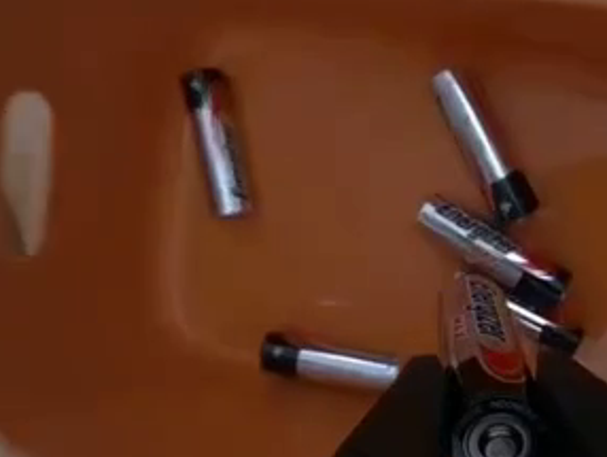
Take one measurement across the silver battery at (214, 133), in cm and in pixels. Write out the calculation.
Actual size: about 4.9 cm
Edges: (201, 68), (232, 216)
Size in pixels = sqrt((232 - 201)^2 + (216 - 68)^2) = 151 px
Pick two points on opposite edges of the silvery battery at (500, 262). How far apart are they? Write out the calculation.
Actual size: about 4.9 cm
Edges: (419, 214), (562, 298)
Size in pixels = sqrt((562 - 419)^2 + (298 - 214)^2) = 166 px
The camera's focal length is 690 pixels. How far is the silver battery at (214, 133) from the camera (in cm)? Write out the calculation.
Distance from the camera = focal length * actual size / size in pixels = 690 * 4.9 / 151 = 22.4 cm
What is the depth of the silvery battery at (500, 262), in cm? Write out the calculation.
Distance from the camera = focal length * actual size / size in pixels = 690 * 4.9 / 166 = 20.4 cm
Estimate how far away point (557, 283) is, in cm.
20.2
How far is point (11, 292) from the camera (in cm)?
19.4
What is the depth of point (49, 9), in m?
0.179
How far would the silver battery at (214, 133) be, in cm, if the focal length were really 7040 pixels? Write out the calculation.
Distance from the camera = focal length * actual size / size in pixels = 7040 * 4.9 / 151 = 228.5 cm
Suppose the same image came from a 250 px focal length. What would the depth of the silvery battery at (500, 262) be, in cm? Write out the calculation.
Distance from the camera = focal length * actual size / size in pixels = 250 * 4.9 / 166 = 7.4 cm
